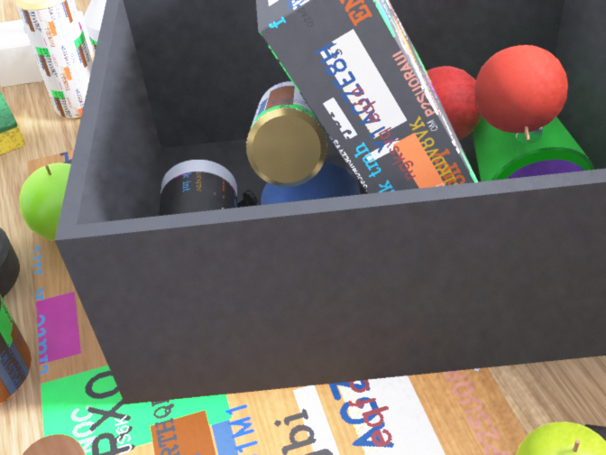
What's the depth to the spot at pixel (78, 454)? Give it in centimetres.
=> roughly 49.8 centimeters
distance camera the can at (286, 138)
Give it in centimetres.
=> roughly 50.2 centimeters
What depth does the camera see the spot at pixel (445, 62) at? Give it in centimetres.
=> roughly 71.3 centimeters
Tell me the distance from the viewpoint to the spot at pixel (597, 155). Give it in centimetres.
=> roughly 64.2 centimeters
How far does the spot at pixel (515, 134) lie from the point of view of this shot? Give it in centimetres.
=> roughly 60.6 centimeters
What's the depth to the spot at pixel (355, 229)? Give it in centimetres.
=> roughly 44.6 centimeters
